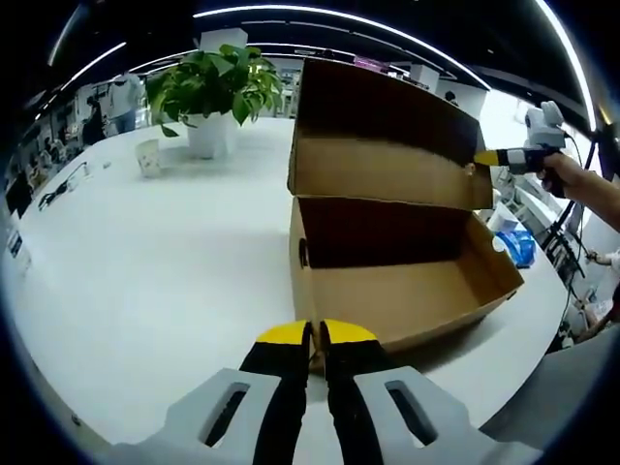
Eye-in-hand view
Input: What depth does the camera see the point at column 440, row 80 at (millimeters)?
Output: about 4422 millimeters
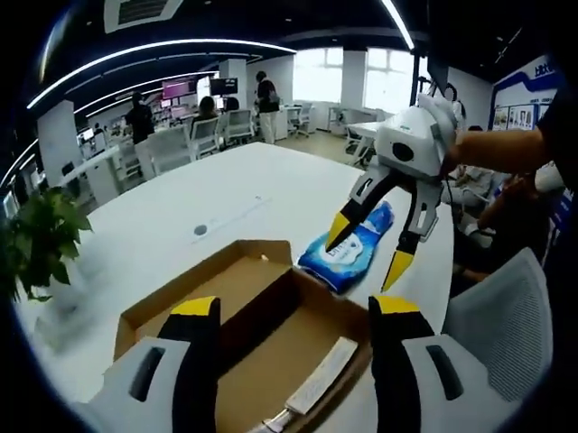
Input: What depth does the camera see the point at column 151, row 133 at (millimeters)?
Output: about 1813 millimeters
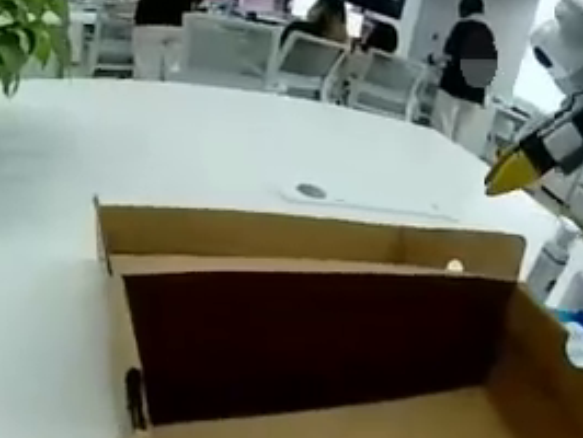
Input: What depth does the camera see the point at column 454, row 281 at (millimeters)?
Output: about 294 millimeters
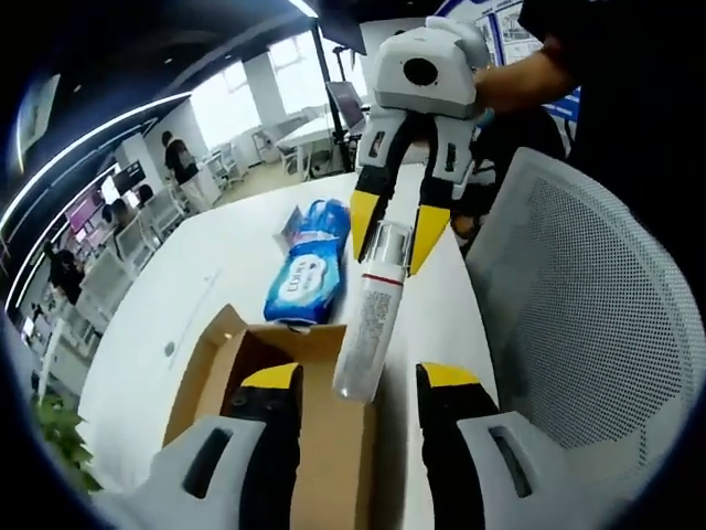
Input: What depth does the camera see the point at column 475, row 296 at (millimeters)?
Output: about 346 millimeters
